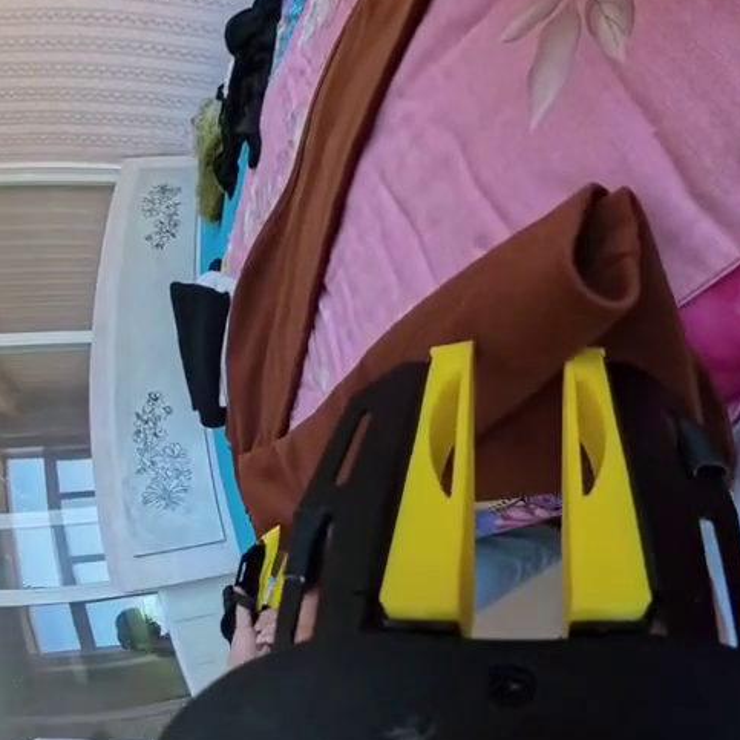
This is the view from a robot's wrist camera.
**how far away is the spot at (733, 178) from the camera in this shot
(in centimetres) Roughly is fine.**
9 centimetres

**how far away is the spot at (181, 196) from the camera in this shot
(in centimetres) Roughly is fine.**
169 centimetres

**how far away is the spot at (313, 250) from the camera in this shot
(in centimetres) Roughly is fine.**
40 centimetres

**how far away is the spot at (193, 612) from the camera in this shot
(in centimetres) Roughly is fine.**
125 centimetres

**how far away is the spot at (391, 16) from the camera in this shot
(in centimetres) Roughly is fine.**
26 centimetres

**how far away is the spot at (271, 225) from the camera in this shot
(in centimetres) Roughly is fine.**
55 centimetres

